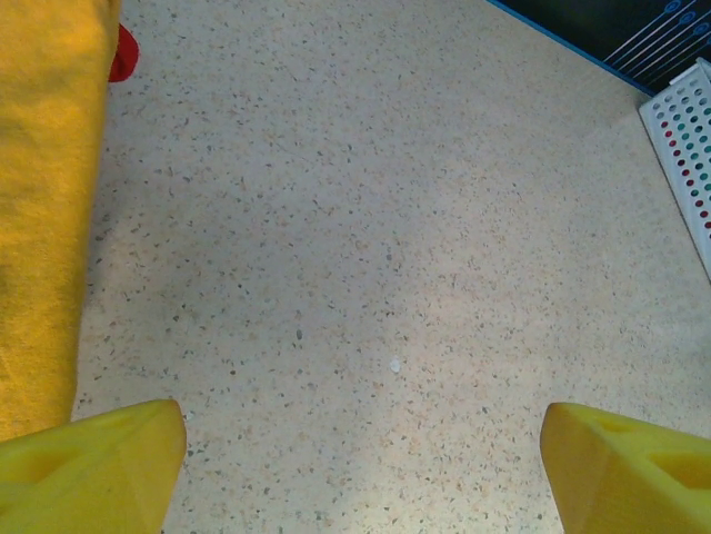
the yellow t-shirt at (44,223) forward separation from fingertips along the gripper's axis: 57 mm.
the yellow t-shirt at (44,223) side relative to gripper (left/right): Left.
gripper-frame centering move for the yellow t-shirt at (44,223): Left 100 mm / up 24 mm.
